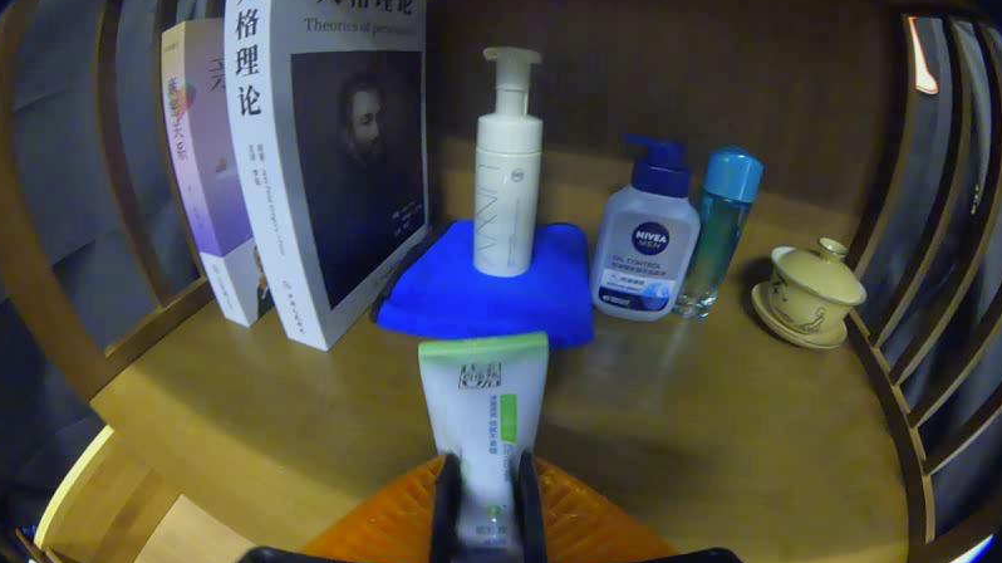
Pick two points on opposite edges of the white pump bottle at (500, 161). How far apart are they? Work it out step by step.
Real size ≈ 4.2 cm
Opposite edges: (474, 160), (541, 164)
Size in pixels = √((541 - 474)² + (164 - 160)²) = 67 px
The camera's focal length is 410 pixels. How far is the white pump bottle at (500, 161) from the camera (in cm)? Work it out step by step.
Distance from the camera = focal length · real size / size in pixels = 410 · 4.2 / 67 = 25.7 cm
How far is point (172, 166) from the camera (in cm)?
20.5
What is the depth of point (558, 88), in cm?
28.9
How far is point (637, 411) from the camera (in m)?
0.208
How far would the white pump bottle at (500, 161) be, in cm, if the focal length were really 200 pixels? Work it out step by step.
Distance from the camera = focal length · real size / size in pixels = 200 · 4.2 / 67 = 12.5 cm
